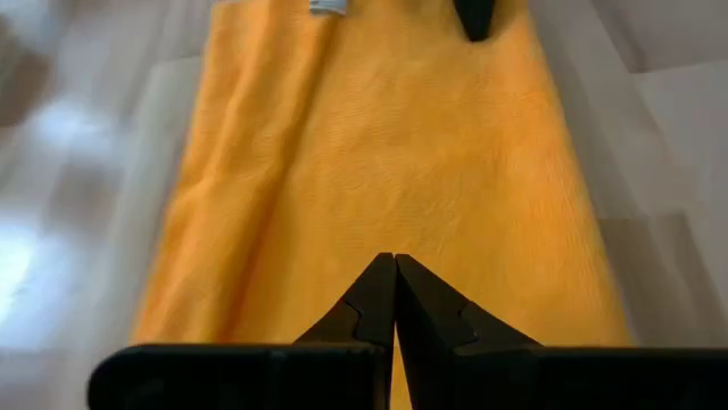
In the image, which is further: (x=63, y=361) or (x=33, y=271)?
(x=33, y=271)

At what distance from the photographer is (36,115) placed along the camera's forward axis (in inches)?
9.80

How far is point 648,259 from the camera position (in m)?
0.14

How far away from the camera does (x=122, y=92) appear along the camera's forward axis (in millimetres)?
244

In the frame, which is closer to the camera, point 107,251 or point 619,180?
point 619,180

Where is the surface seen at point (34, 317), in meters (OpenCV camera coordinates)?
(-0.161, 0.053, 0.177)

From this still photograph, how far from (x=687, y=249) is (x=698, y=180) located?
3.2cm

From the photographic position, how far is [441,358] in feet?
0.20

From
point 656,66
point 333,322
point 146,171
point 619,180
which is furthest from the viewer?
point 146,171

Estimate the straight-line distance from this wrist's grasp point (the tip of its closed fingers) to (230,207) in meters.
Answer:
0.08

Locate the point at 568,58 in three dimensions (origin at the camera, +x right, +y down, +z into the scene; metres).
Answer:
(0.104, -0.077, 0.189)

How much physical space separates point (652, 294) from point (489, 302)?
67 mm

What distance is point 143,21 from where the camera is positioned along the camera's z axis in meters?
0.28

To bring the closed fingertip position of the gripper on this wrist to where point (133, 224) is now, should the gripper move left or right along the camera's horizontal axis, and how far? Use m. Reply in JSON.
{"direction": "left", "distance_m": 0.132}

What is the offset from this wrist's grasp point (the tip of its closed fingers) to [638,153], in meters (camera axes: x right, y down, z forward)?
(0.108, -0.043, 0.049)

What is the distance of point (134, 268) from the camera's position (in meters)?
0.18

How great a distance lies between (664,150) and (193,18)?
0.986 feet

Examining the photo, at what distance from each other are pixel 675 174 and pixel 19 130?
0.38m

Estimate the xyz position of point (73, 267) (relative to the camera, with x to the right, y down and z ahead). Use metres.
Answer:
(-0.150, 0.030, 0.187)

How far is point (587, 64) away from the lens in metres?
0.18

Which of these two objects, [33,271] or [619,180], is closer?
[619,180]

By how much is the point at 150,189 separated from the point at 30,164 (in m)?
0.10

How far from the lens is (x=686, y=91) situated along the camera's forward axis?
0.17 meters

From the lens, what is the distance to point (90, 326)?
17.0cm

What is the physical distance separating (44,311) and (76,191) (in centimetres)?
6.9

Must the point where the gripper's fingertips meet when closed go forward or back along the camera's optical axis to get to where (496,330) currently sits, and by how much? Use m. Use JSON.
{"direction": "back", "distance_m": 0.047}

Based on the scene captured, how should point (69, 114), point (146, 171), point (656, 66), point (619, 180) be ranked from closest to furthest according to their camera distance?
1. point (619, 180)
2. point (656, 66)
3. point (146, 171)
4. point (69, 114)
